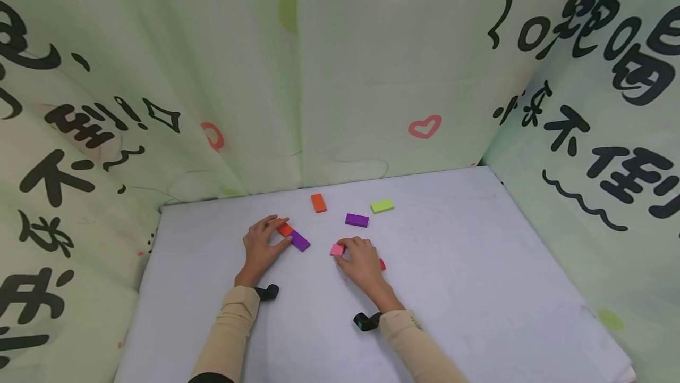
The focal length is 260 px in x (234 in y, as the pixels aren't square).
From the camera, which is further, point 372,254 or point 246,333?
point 372,254

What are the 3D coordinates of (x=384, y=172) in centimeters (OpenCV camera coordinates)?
(16.1, -6.0, 77.4)

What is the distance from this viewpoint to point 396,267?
0.636m

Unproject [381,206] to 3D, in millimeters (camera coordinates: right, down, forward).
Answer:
(143, 48, 727)

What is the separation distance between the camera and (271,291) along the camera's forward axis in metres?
0.580

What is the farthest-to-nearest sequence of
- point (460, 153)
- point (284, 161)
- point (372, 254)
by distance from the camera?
point (460, 153)
point (284, 161)
point (372, 254)

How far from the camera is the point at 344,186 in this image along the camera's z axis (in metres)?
0.781

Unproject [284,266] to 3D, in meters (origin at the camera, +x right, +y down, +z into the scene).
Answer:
(-0.114, 0.204, 0.634)

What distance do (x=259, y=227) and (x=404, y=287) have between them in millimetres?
389

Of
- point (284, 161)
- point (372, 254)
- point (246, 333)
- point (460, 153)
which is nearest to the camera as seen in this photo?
point (246, 333)

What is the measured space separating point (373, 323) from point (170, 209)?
628 mm

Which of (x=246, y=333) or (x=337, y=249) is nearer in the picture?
(x=246, y=333)

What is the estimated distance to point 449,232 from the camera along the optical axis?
0.687 meters

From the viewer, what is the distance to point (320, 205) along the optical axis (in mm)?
721

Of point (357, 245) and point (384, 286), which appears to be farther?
point (357, 245)

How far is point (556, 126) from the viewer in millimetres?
563

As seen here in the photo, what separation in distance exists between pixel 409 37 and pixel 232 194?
0.598 metres

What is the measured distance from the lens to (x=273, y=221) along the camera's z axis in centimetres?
68.3

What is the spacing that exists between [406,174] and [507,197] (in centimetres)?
28.6

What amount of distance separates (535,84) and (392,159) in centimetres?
38.6

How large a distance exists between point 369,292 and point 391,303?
0.047m

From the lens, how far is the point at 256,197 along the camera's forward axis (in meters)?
0.765

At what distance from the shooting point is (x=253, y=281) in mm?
570
